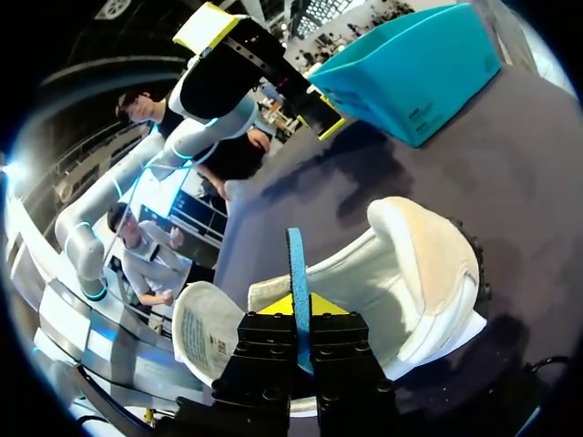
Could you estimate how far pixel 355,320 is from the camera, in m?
0.078 meters
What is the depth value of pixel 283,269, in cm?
31.2 centimeters
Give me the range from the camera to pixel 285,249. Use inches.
13.3 inches
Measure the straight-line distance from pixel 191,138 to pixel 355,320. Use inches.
18.3 inches
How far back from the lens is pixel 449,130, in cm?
18.0 centimeters
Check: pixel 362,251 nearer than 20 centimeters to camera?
yes
